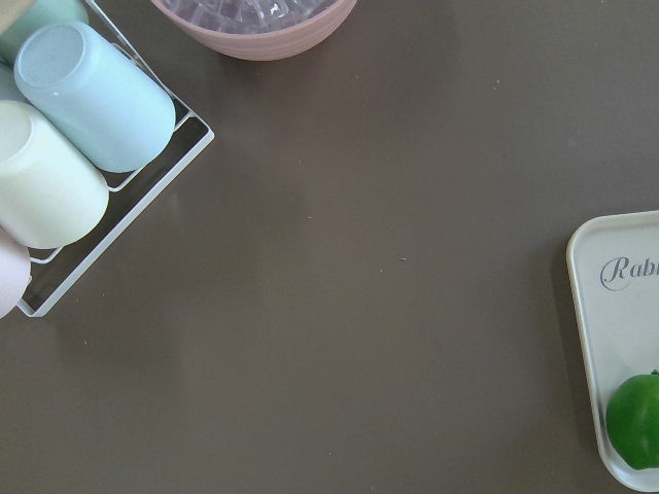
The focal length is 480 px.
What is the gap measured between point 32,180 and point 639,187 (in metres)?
0.47

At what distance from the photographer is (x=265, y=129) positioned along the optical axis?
0.44m

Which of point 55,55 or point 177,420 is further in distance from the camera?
point 177,420

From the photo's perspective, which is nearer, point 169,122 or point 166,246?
point 169,122

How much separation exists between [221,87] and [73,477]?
363mm

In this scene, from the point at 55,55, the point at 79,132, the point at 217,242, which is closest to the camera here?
the point at 55,55

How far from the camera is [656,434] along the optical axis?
343mm

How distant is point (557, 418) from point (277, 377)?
0.767 feet

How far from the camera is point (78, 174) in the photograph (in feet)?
1.04

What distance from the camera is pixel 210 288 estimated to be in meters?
0.42

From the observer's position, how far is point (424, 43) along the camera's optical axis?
442mm

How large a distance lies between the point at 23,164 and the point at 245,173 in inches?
7.26

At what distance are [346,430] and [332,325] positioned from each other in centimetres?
8.7

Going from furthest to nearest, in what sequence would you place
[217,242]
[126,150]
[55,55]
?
[217,242], [126,150], [55,55]

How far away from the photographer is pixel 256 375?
0.41m

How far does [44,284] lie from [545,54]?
496mm

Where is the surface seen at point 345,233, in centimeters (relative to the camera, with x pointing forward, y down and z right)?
(42.1, -1.5, 1.4)

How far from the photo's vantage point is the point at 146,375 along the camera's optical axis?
41.1cm

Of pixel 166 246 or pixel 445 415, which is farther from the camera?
pixel 166 246

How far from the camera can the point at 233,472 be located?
1.302 feet

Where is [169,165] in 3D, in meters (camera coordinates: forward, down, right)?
(0.431, -0.076, -0.145)

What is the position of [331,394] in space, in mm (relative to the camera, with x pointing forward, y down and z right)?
(402, 122, 1)

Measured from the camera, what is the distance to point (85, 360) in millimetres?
414
